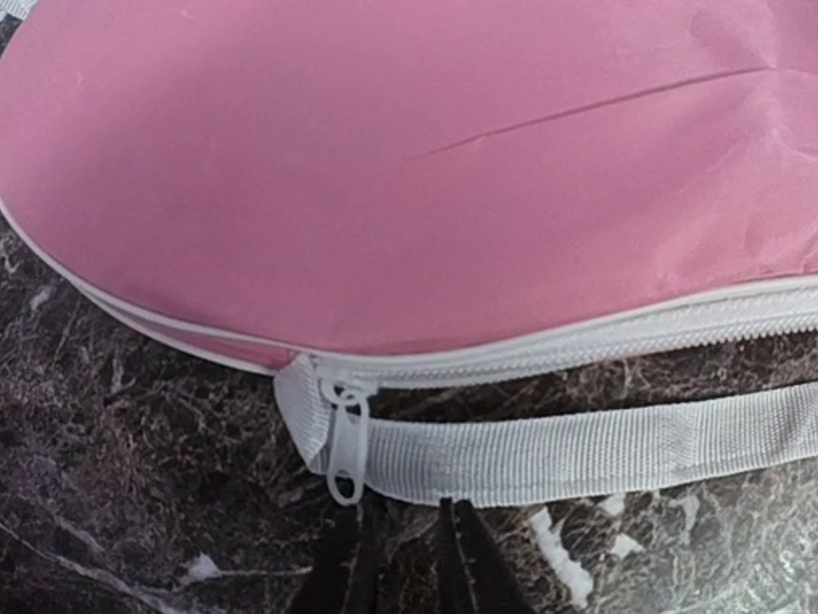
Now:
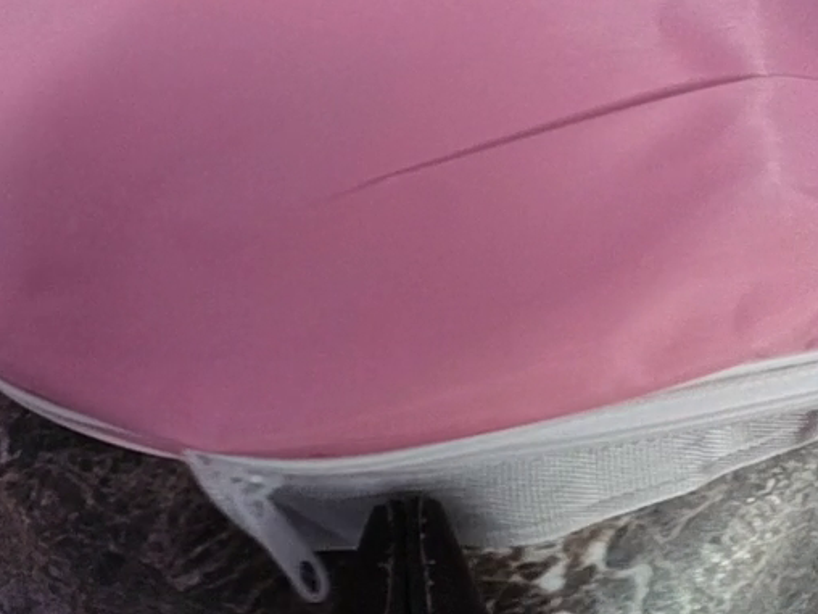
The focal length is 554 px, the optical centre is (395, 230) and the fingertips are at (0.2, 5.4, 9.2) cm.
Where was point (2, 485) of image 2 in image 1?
[111, 412]
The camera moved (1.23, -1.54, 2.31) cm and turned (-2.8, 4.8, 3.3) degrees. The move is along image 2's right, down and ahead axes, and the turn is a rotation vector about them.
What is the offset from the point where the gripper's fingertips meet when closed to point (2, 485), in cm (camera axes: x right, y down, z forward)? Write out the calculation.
Match in image 1: (111, 412)
Lens distortion: too large to triangulate
Depth by eye ≈ 10.2 cm
Right of the camera ≈ -9.7 cm
Down from the camera ≈ 6.3 cm
Offset = (right, down, depth) − fingertips = (-9.7, 6.3, 10.2) − (0.2, 5.4, 9.2) = (-9.9, 0.9, 1.0) cm
Would the fingertips close on that exact spot? no
